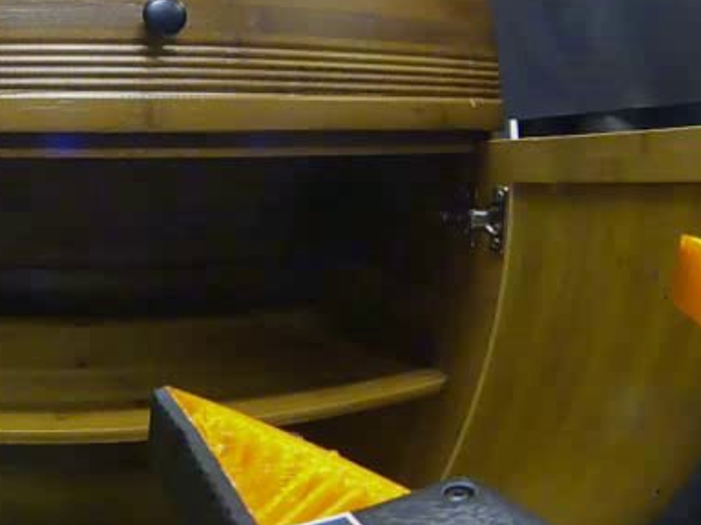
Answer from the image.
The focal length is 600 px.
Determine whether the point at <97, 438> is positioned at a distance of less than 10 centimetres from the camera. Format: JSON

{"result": false}

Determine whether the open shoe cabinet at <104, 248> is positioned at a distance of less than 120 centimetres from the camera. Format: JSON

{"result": true}

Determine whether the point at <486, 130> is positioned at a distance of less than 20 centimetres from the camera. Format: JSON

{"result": false}

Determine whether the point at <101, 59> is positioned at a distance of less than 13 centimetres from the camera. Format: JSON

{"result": false}

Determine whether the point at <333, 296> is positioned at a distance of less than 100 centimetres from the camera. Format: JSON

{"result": true}

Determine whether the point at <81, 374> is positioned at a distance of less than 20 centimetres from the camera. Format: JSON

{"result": false}

